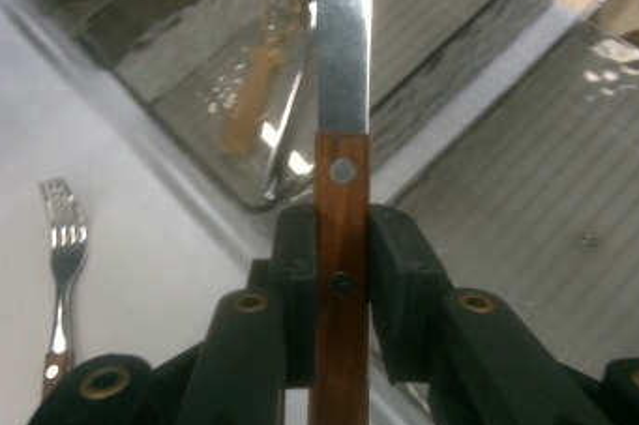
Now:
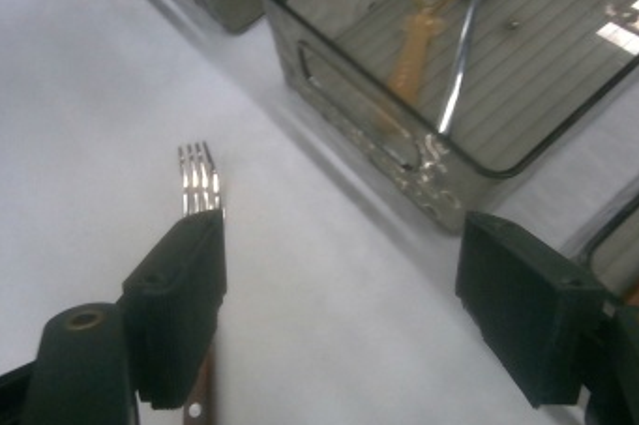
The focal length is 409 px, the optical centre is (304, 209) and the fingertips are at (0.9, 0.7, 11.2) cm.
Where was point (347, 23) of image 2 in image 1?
[204, 54]
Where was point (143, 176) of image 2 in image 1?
[13, 212]
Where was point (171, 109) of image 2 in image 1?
[42, 145]
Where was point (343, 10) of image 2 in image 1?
[195, 44]
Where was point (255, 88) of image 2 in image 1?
[121, 121]
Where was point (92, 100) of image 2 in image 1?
out of view
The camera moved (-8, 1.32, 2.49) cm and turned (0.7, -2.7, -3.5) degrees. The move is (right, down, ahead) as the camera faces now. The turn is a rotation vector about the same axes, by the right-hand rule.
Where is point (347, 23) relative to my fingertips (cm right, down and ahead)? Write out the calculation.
Same point in image 1: (204, 54)
Lens distortion: small
Without the rotation = (204, 54) rotated by (-0.7, 2.7, 3.5) degrees = (234, 56)
Parallax in x = 234 - 347 = -113 px
Pixels from centre = 234 - 304 = -70 px
Depth = (focal length · move right - pixels from centre · move ahead) / parallax = (409 · (-8) - (-70) · 2.49) / (-113) = (-3272 - (-174.3)) / (-113) = -3097.7 / (-113) = 27.4 cm
Right of the camera = (x - centre x) · depth / focal length = (347 - 304) · 27.4 / 409 = 2.9 cm
Down from the camera = (y - centre y) · depth / focal length = (23 - 209) · 27.4 / 409 = -12.5 cm
From the fingertips = (right, down, depth) - fingertips = (2.9, -12.5, 27.4) - (0.9, 0.7, 11.2) = (2.0, -13.2, 16.2) cm
Would the fingertips close on that exact spot? no
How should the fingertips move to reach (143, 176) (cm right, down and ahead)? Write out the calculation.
Same point in image 1: (13, 212)
Lens distortion: small
Without the rotation = (13, 212) rotated by (-0.7, 2.7, 3.5) degrees = (41, 200)
Parallax in x = 41 - 143 = -102 px
Pixels from centre = 41 - 304 = -263 px
Depth = (focal length · move right - pixels from centre · move ahead) / parallax = (409 · (-8) - (-263) · 2.49) / (-102) = (-3272 - (-654.87)) / (-102) = -2617.13 / (-102) = 25.7 cm
Right of the camera = (x - centre x) · depth / focal length = (143 - 304) · 25.7 / 409 = -10.1 cm
Down from the camera = (y - centre y) · depth / focal length = (176 - 209) · 25.7 / 409 = -2.1 cm
From the fingertips = (right, down, depth) - fingertips = (-10.1, -2.1, 25.7) - (0.9, 0.7, 11.2) = (-11.0, -2.8, 14.5) cm
Would the fingertips close on that exact spot? no
